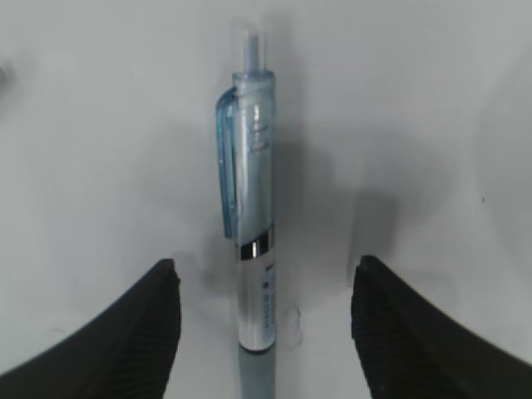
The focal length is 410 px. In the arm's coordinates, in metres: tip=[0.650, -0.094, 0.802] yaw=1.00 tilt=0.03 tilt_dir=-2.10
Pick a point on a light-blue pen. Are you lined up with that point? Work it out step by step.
Light-blue pen: at (253, 242)
Going straight down, the gripper lands at: (263, 269)
Gap right in the image ≈ -0.003 m
Gap up in the image ≈ 0.010 m
Image right, in the arm's axes = (cos(yaw), sin(yaw)) = (cos(1.00), sin(1.00)) = (0.540, 0.841)
Image up, in the arm's axes = (-sin(yaw), cos(yaw)) = (-0.841, 0.540)
Move = gap right × image right + gap up × image up = -0.003 × (0.540, 0.841) + 0.010 × (-0.841, 0.540) = (-0.010, 0.003) m
Goal = tip + move = (0.650, -0.094) + (-0.010, 0.003) = (0.640, -0.091) m
Distance to move = √((-0.010)² + 0.003²) = 0.010 m
Lined up (within 0.02 m)? 0.010 < 0.02, so yes
